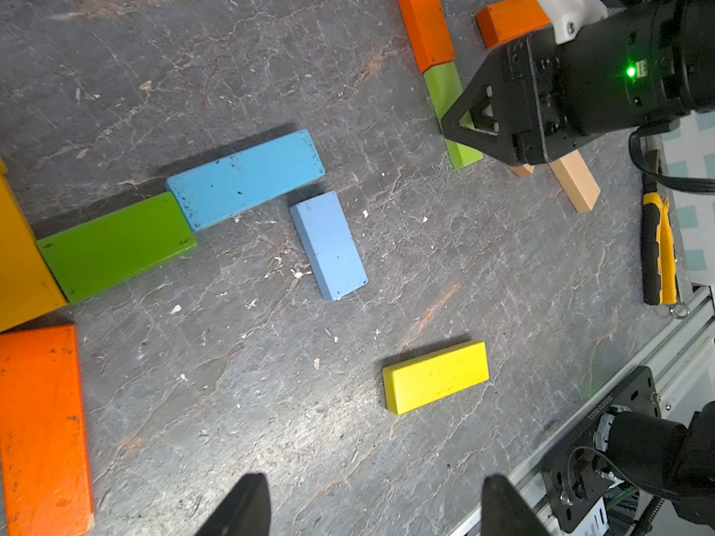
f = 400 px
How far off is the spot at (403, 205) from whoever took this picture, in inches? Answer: 11.6 inches
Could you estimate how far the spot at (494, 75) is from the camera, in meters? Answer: 0.247 meters
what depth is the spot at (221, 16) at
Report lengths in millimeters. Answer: 238 millimeters
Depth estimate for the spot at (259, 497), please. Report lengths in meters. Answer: 0.094 meters
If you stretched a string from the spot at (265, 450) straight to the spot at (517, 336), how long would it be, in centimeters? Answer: 22.9 centimeters
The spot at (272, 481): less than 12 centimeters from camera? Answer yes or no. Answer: no
